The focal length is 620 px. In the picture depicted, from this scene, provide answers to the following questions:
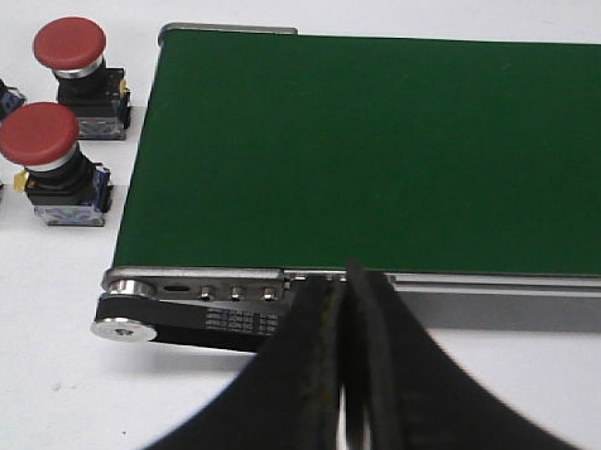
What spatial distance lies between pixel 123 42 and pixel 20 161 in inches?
6.65

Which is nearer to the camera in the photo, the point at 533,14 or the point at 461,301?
the point at 461,301

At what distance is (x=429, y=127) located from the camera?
324mm

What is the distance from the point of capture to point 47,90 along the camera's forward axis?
16.67 inches

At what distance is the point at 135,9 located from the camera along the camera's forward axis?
46.1 centimetres

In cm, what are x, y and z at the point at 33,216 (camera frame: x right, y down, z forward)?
(-15.5, -0.6, 37.6)

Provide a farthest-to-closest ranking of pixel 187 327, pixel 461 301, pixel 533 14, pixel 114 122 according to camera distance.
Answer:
pixel 533 14
pixel 114 122
pixel 461 301
pixel 187 327

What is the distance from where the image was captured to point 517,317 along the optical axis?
347mm

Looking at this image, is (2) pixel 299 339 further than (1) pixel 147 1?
No

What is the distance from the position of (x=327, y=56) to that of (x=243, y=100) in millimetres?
57

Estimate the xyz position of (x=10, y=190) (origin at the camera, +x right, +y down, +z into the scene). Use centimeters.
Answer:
(-17.3, -2.1, 38.5)

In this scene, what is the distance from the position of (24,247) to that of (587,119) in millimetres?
322

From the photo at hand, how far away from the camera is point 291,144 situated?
0.319 metres

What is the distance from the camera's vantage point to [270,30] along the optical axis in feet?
1.167

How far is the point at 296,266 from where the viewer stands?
286 millimetres

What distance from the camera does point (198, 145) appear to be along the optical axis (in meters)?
0.319

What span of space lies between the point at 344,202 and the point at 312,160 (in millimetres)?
29

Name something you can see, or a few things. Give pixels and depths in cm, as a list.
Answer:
- red buttons (41,132): 31.4 cm
- table (38,403): 32.8 cm
